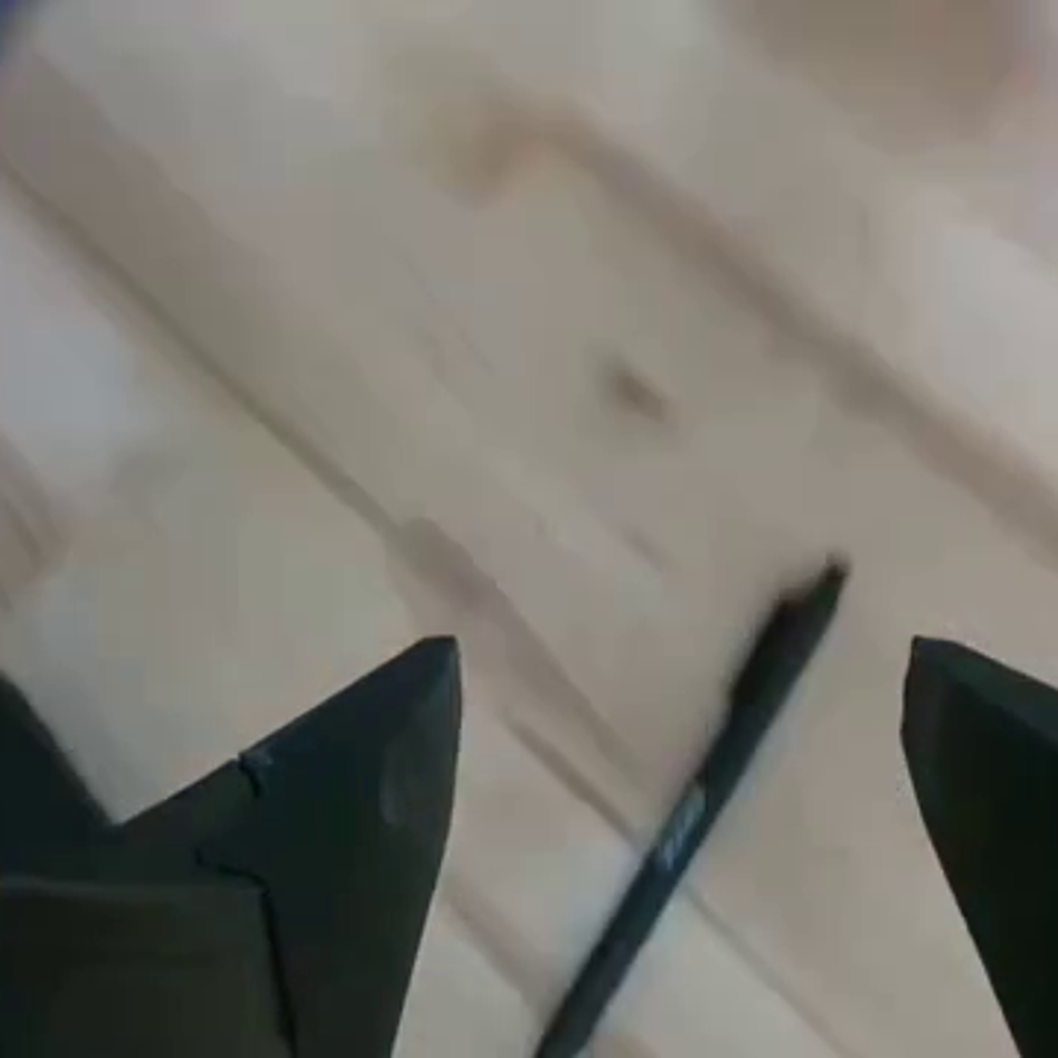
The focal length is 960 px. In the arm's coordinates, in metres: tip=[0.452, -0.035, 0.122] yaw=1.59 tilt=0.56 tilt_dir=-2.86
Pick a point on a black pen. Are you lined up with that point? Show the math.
Black pen: pixel (786, 642)
Where the gripper would land: (740, 691)
Gap right in the picture ≈ 0.011 m
Gap up in the picture ≈ 0.012 m
Picture right, in the arm's axes = (cos(yaw), sin(yaw)) = (cos(1.59), sin(1.59)) = (-0.019, 1.000)
Picture up, in the arm's axes = (-sin(yaw), cos(yaw)) = (-1.000, -0.019)
Move = gap right × picture right + gap up × picture up = 0.011 × (-0.019, 1.000) + 0.012 × (-1.000, -0.019) = (-0.012, 0.011) m
Target = tip + move = (0.452, -0.035) + (-0.012, 0.011) = (0.440, -0.024) m
Distance to move = √((-0.012)² + 0.011²) = 0.016 m
Lined up (within 0.02 m)? 0.016 < 0.02, so yes
